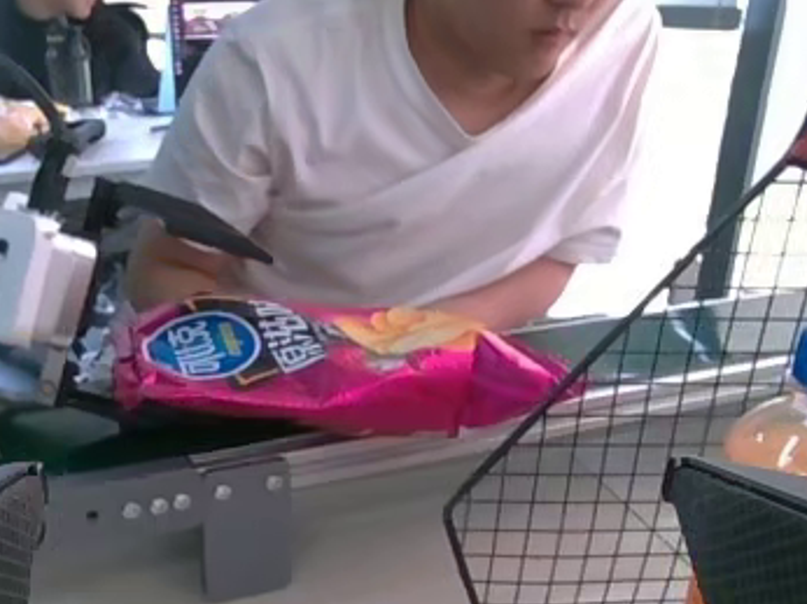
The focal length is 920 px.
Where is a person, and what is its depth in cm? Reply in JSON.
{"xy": [451, 92], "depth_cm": 79.2}
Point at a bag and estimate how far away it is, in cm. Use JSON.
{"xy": [325, 357], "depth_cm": 40.8}
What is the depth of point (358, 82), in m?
0.762
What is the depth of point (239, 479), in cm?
40.1
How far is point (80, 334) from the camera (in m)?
0.376
